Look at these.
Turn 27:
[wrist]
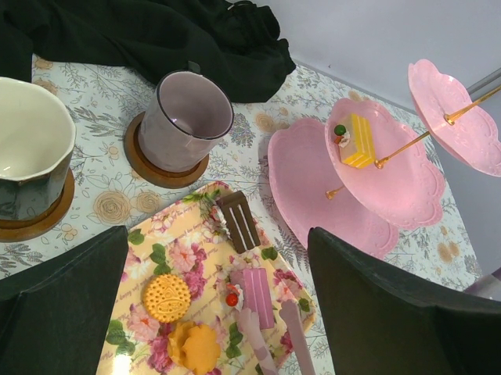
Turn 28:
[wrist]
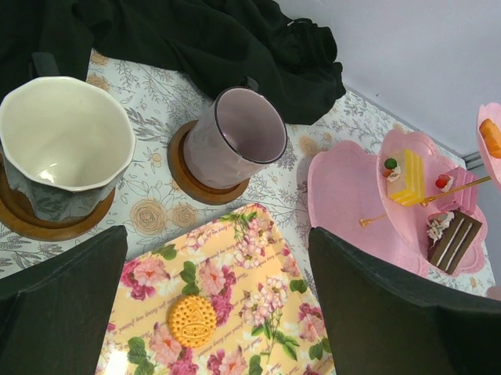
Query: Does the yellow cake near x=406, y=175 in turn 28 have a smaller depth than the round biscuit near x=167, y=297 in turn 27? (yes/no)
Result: no
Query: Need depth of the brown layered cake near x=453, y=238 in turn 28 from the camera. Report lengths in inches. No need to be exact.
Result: 15 inches
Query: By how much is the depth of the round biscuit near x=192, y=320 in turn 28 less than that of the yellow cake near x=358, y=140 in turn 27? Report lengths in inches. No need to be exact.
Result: 4 inches
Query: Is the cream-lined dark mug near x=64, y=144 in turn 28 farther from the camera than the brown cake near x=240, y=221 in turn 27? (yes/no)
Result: no
